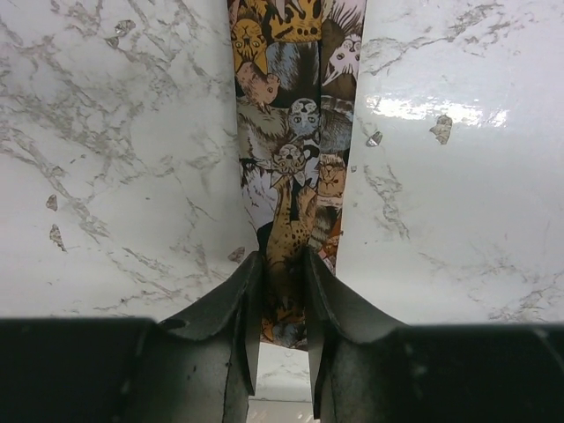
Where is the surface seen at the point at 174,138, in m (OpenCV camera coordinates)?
(-0.045, -0.030, 0.140)

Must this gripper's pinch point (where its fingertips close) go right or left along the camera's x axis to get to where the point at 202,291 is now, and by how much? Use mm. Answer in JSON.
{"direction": "left", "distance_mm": 43}

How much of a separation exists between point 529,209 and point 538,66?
57 millimetres

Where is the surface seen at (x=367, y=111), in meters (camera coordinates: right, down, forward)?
(0.030, -0.038, 0.128)

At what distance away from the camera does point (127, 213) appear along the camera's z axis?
16.1 cm

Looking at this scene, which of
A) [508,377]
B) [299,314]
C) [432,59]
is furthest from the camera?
[299,314]

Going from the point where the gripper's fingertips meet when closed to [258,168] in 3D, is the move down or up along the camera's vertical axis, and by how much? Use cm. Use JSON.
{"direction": "up", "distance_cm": 3.4}

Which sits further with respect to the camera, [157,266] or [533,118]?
[157,266]

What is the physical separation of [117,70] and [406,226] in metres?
0.132

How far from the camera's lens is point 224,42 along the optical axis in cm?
12.0

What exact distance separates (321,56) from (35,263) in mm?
179

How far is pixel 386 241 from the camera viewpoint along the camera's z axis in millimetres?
156

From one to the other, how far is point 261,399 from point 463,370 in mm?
228

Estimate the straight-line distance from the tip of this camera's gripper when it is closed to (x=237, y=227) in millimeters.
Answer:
26

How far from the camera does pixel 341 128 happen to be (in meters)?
0.122

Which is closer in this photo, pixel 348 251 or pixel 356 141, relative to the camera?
pixel 356 141

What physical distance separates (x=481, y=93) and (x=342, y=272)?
0.095 m

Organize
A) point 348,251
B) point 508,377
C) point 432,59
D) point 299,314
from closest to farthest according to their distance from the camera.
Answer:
1. point 508,377
2. point 432,59
3. point 299,314
4. point 348,251

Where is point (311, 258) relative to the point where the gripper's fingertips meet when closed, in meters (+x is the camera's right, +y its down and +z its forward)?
(0.011, -0.002, -0.023)

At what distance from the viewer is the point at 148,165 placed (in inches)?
5.79

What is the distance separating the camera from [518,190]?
139mm

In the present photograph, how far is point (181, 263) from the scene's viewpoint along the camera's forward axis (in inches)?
6.83

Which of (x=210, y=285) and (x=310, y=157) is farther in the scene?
(x=210, y=285)

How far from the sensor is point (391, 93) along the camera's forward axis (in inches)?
4.89

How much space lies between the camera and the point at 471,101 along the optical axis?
0.404 feet

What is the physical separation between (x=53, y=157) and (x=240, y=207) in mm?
84

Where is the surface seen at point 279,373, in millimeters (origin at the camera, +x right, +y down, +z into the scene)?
(-4, 99, 212)
